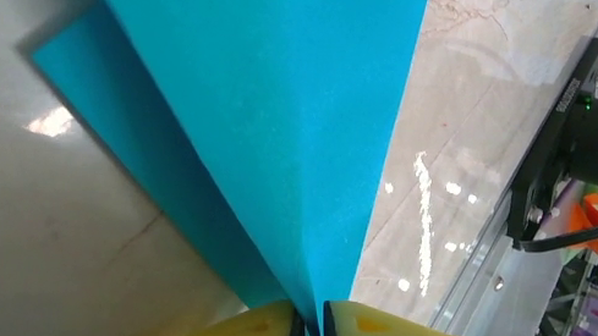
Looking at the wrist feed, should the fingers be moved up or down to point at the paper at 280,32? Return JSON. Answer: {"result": "up"}
